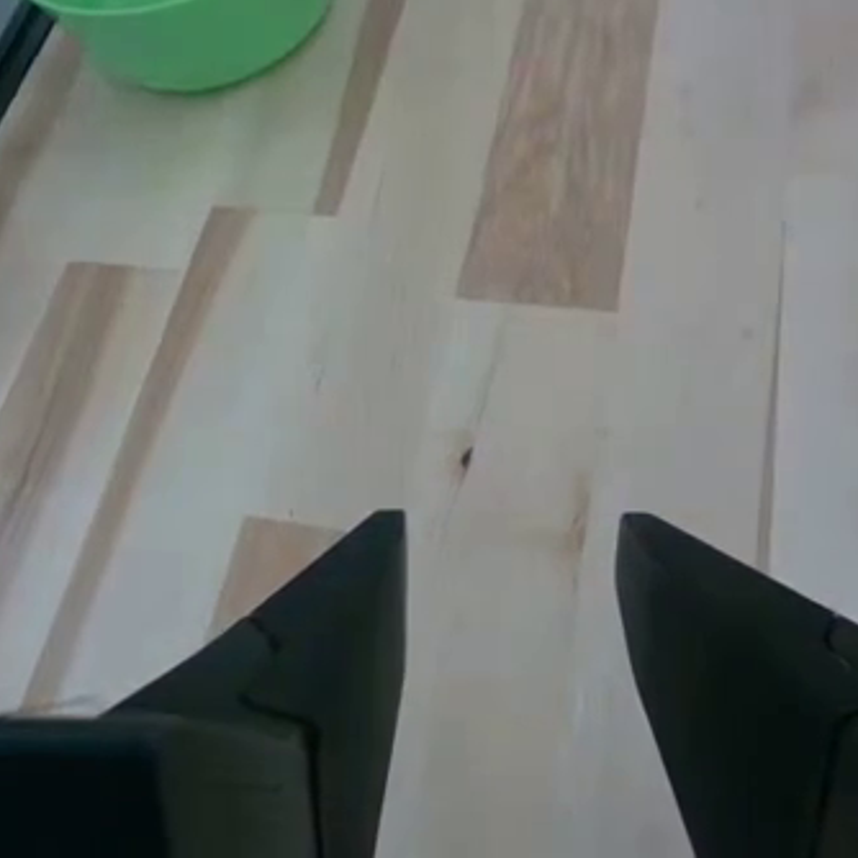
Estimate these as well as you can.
Vertical offset of the plain green mini bowl @ 186,6 w.r.t. gripper axis, gripper frame. -> 0.080 meters up
Forward distance along the gripper's axis, fingertips to the plain green mini bowl @ 186,6? -> around 0.187 meters
Looking at the image, how far left or right of the fingertips is the plain green mini bowl @ 186,6? -> 0.087 meters left
